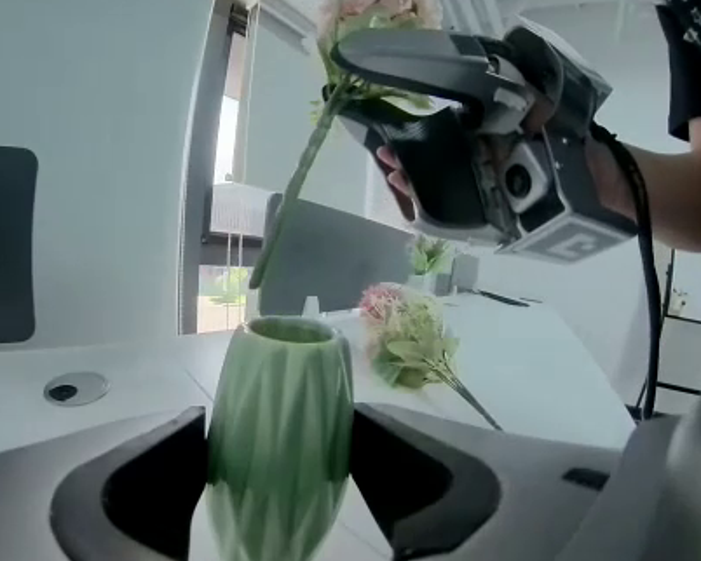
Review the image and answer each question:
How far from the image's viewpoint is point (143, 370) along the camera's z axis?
0.229m

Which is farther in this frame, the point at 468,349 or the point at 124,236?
the point at 468,349

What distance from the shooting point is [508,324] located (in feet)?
2.678

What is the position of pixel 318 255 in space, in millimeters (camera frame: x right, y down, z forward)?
(-65, -53, 541)

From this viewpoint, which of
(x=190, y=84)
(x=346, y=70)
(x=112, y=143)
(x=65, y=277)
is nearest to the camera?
(x=346, y=70)

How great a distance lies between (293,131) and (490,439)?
87.6cm

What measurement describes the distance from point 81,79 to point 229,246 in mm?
536

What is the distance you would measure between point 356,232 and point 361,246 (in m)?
0.043

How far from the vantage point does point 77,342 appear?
301mm

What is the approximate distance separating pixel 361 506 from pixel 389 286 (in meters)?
0.276

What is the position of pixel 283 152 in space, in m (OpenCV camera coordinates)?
(-0.185, -0.387, 0.724)

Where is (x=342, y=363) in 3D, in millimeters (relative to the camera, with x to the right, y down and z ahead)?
(-2, 30, 93)

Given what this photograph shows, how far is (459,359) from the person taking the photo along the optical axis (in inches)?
17.82

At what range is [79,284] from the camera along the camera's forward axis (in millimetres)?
301

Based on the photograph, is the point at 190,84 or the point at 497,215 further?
the point at 190,84

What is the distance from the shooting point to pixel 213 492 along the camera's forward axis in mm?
78

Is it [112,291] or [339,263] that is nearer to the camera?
[112,291]

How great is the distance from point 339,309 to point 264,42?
2.674 feet

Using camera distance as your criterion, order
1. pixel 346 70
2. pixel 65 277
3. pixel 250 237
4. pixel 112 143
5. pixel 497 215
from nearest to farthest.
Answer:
pixel 346 70, pixel 497 215, pixel 65 277, pixel 112 143, pixel 250 237

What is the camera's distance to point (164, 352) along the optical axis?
11.17 inches

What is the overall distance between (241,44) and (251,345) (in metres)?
0.966

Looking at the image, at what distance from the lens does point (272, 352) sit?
3.13 inches

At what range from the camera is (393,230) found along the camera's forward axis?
30.50 inches
